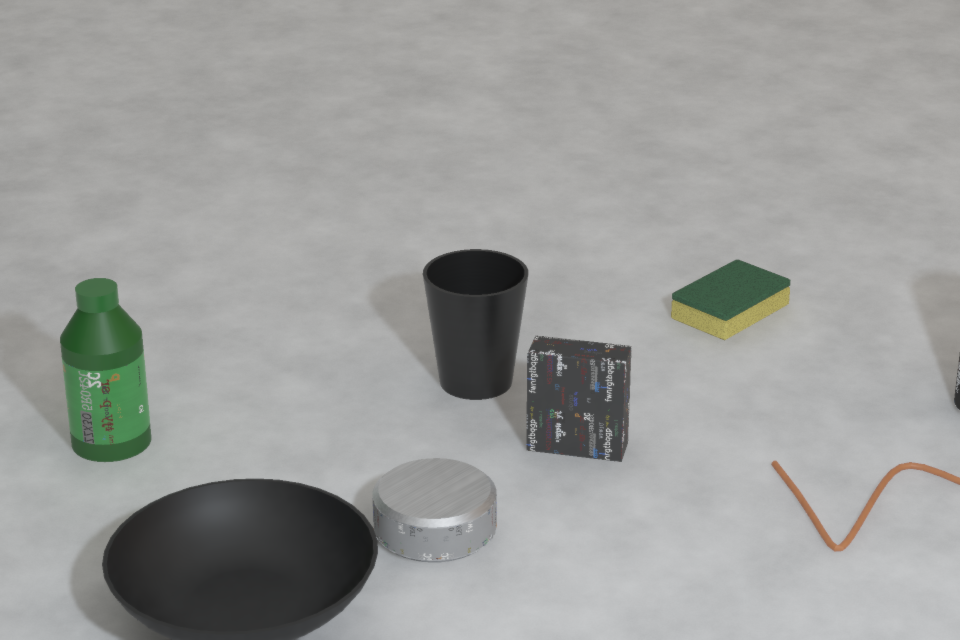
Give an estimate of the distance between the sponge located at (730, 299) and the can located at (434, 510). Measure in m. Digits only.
0.4

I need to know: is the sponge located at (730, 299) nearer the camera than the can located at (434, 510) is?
nope

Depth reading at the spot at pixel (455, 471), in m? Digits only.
1.4

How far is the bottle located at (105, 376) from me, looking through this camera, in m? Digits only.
1.5

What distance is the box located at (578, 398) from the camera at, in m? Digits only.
1.5

